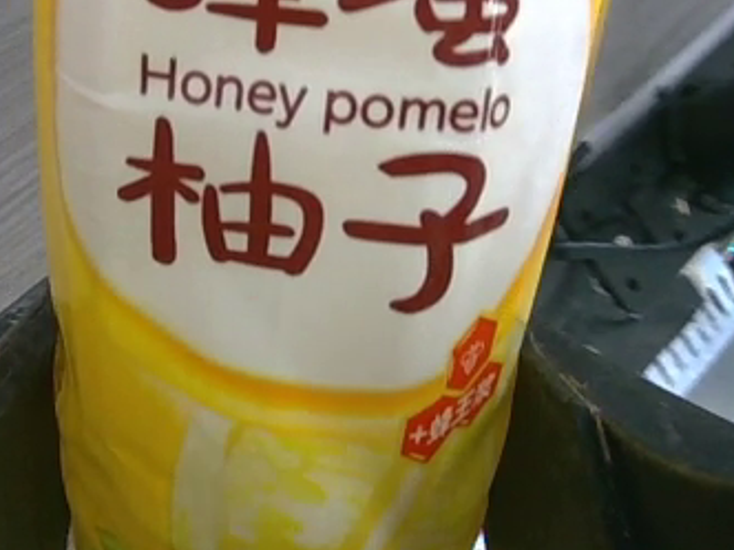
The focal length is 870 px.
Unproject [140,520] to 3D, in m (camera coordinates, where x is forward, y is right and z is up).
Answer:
(0.102, -0.027, -0.028)

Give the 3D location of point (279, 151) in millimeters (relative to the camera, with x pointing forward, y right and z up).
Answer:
(78, -8, 11)

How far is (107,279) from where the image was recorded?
0.087m

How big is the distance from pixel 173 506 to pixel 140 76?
0.050 metres

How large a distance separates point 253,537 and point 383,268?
0.037 metres

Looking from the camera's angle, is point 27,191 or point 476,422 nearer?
point 476,422

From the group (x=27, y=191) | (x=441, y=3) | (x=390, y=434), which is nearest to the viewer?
(x=441, y=3)

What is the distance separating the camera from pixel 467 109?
77 mm

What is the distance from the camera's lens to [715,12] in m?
0.484

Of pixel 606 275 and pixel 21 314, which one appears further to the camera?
pixel 606 275

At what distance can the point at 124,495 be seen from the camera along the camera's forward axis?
0.101 m

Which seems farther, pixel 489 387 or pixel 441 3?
pixel 489 387

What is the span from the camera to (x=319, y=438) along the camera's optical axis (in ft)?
0.303

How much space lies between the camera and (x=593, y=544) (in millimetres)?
88

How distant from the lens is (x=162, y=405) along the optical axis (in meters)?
0.093

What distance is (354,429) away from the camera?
9.2 centimetres

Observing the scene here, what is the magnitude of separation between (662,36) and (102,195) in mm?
439

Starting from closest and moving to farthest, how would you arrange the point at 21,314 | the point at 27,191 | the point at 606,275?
the point at 21,314, the point at 27,191, the point at 606,275

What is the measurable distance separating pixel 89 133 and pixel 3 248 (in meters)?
0.249

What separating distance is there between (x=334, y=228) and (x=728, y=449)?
0.131 feet

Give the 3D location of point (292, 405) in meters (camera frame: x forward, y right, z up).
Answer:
(0.090, -0.008, -0.013)

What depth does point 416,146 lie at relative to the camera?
0.255 feet
